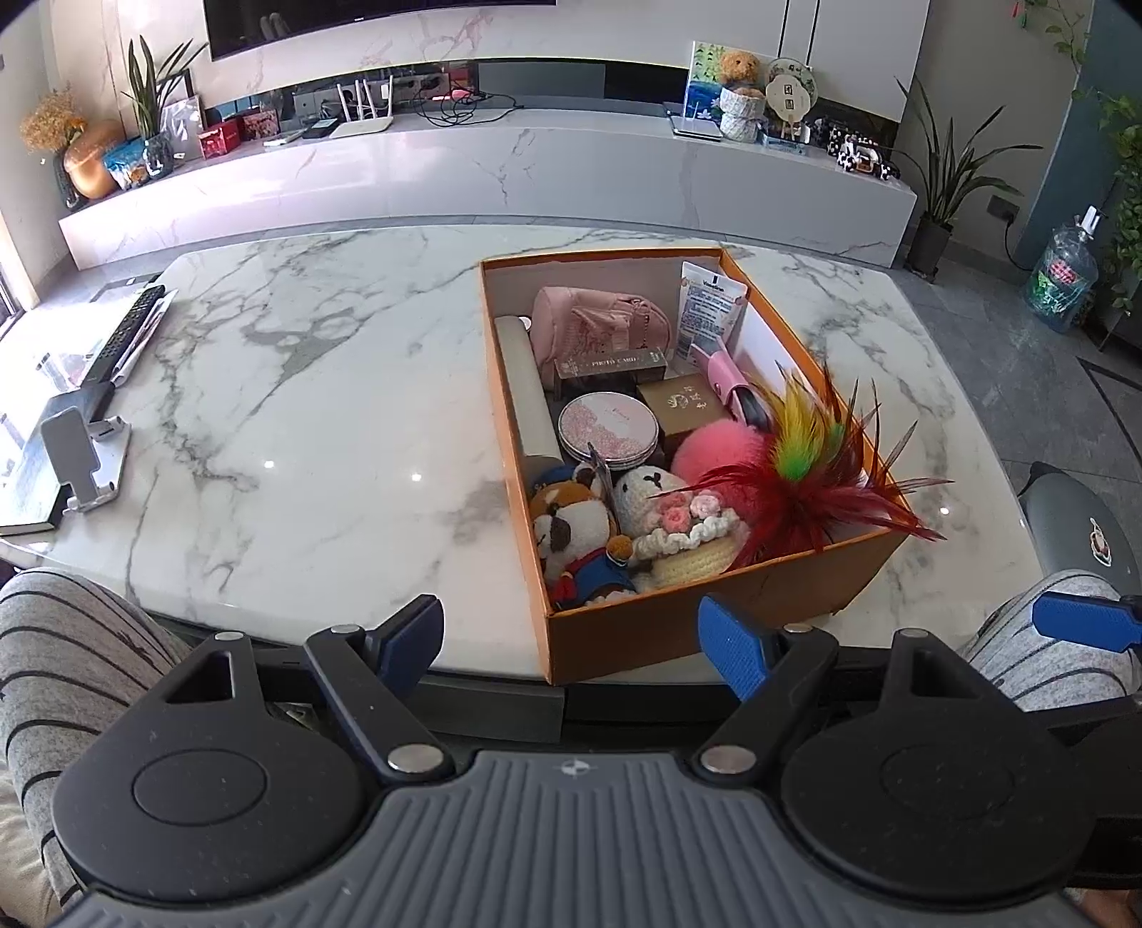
What's the depth of the round compact located at [616, 423] in this frame? Give it in inches.
About 14.5 inches.

width check, the round compact located at [616, 423] vs 1.4 inches: is it wider
Yes.

